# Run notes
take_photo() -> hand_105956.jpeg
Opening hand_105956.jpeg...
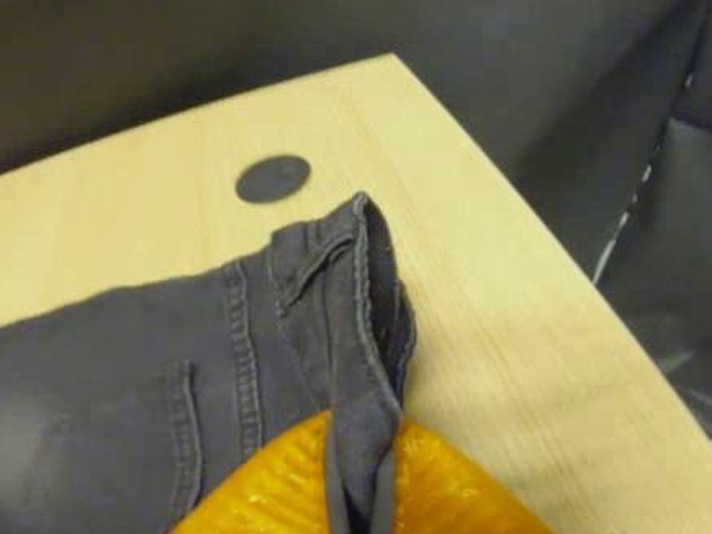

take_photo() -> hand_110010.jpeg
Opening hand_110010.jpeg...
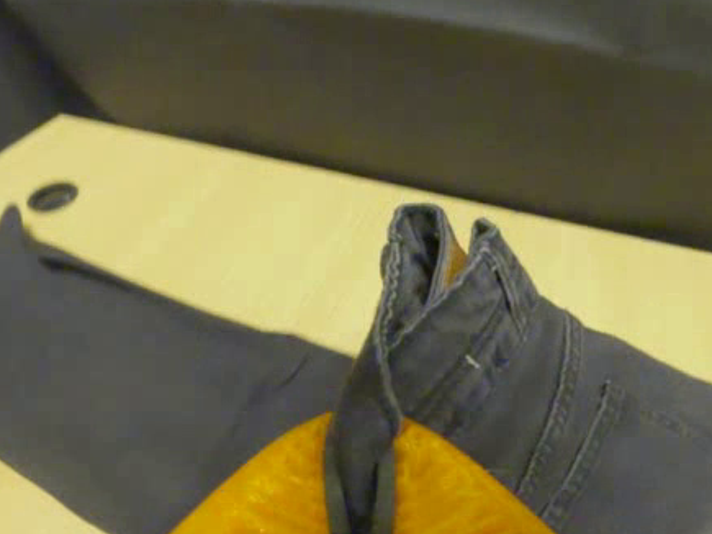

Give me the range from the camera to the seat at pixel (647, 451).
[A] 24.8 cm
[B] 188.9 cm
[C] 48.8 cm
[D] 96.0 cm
A
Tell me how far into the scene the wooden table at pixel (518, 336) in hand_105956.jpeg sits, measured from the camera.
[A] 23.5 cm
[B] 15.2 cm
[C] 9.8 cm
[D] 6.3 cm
A
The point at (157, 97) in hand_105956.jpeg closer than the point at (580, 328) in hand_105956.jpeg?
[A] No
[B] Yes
A
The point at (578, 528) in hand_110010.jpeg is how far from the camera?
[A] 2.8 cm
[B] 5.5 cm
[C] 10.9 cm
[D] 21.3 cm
D
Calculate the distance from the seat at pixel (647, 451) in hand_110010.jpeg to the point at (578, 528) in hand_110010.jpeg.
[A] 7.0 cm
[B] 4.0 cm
A
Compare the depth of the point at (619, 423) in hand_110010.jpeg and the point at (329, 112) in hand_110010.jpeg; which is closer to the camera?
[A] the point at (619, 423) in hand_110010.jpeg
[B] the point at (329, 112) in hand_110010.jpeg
A
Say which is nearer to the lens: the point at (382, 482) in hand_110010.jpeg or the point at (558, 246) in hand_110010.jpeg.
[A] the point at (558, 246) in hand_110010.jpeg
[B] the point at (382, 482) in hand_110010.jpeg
B
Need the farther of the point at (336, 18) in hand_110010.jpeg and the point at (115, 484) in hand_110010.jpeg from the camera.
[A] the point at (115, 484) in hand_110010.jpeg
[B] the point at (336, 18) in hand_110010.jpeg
B
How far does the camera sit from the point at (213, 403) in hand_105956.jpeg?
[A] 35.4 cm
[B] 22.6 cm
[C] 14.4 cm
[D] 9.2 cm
B
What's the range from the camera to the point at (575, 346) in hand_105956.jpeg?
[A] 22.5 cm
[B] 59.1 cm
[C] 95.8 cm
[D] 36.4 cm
A
